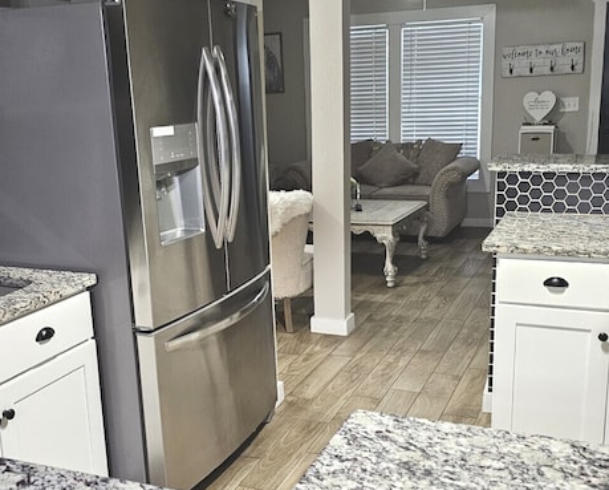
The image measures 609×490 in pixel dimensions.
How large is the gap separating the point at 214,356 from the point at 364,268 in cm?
365

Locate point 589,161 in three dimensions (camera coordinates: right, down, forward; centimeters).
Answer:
(121, -35, 330)

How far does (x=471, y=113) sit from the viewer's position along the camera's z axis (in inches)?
308

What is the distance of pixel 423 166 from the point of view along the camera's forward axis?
7.58 metres

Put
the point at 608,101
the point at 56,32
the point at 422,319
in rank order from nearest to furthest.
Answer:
the point at 56,32, the point at 422,319, the point at 608,101

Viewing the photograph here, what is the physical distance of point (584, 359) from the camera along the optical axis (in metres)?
2.65

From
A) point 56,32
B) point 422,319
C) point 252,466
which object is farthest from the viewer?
point 422,319

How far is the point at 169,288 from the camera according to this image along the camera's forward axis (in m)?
2.51

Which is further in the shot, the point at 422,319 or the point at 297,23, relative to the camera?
the point at 297,23

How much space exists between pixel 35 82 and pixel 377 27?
20.0 ft

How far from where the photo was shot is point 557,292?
265 centimetres

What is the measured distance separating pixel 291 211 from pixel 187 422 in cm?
176

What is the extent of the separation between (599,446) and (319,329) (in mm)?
3541

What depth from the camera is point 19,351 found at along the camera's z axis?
217cm

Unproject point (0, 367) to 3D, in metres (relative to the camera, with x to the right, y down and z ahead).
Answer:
(-0.85, 0.34, 2.10)

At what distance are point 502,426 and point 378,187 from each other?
4823 millimetres

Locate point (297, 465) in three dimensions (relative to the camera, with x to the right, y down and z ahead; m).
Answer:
(-0.03, 0.88, 3.01)

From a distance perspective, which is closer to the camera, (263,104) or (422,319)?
(263,104)

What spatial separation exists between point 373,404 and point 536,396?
39.9 inches

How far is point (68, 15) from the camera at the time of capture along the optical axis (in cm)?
230

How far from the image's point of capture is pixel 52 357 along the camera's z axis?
2.31 m

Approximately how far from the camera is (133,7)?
2.29m

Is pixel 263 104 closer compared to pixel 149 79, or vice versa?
pixel 149 79
